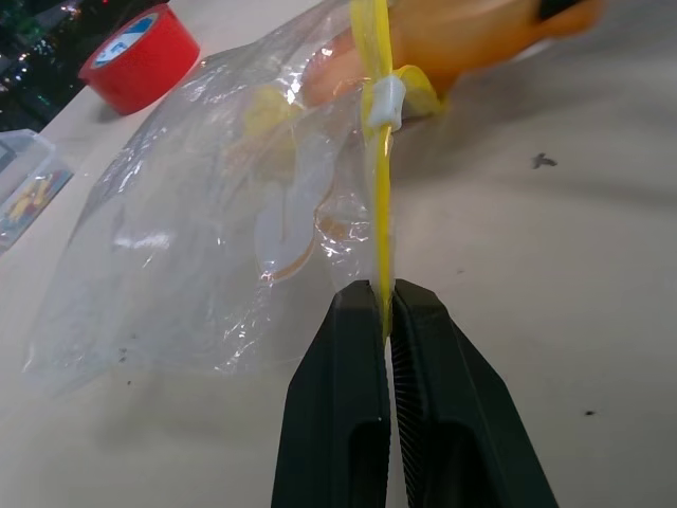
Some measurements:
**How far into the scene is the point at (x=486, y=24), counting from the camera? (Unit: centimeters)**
About 14.5 centimeters.

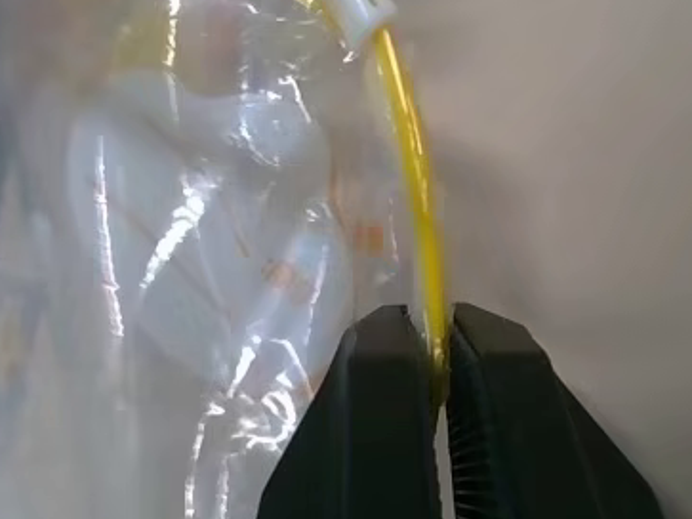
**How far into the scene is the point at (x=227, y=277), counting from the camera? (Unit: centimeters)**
About 15.3 centimeters.

